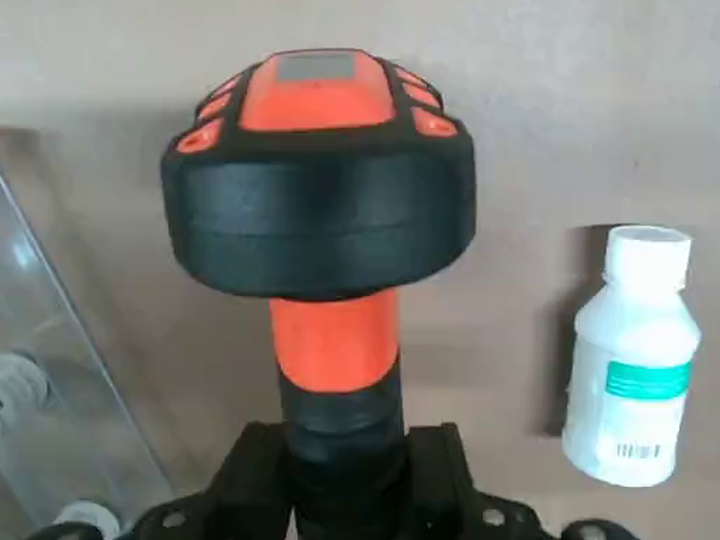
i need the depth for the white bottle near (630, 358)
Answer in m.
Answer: 0.196 m
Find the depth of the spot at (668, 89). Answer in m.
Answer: 0.203 m
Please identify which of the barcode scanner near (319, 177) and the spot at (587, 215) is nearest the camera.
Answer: The barcode scanner near (319, 177)
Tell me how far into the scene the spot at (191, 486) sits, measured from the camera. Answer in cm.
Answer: 27.0 cm
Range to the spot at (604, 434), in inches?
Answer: 8.2 in
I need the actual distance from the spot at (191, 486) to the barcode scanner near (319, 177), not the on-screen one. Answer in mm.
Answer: 238 mm
